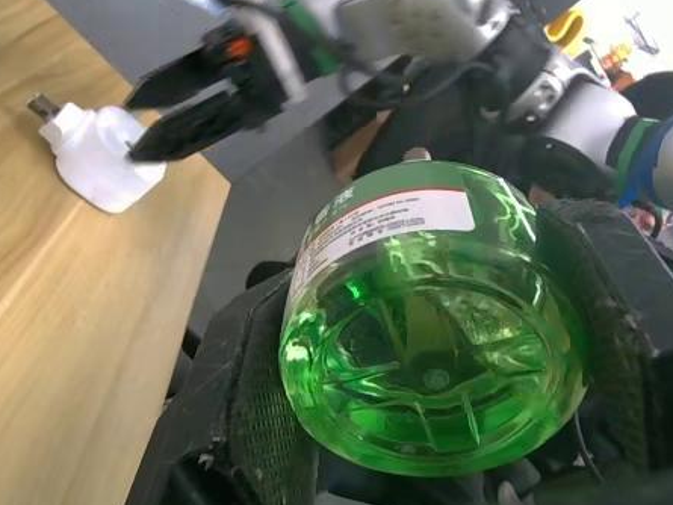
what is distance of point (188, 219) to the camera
Approximately 20.7 inches.
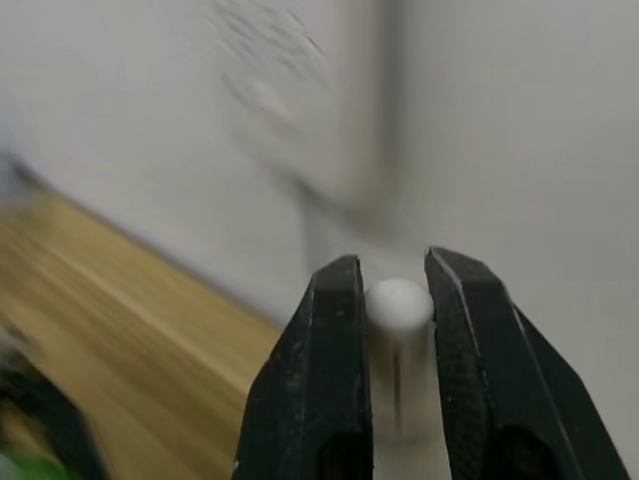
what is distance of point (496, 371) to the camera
Approximately 2.6 inches.
